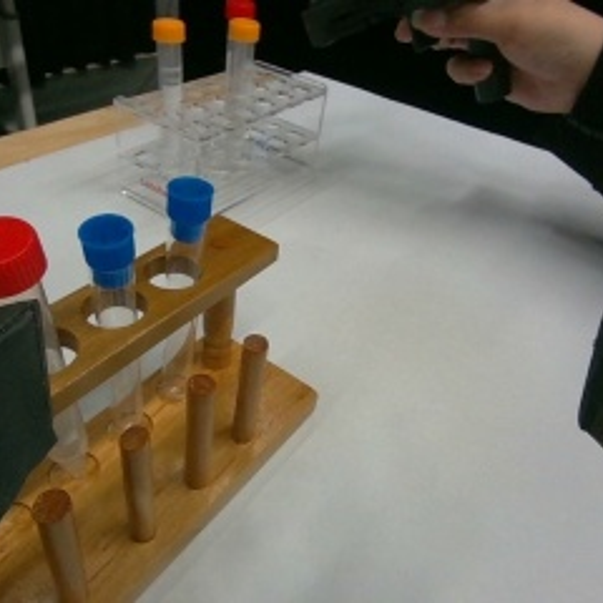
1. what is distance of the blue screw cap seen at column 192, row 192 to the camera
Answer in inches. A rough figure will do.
7 in
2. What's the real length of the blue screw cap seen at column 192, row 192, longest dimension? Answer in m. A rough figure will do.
0.02 m
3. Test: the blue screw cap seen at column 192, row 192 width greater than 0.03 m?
nope
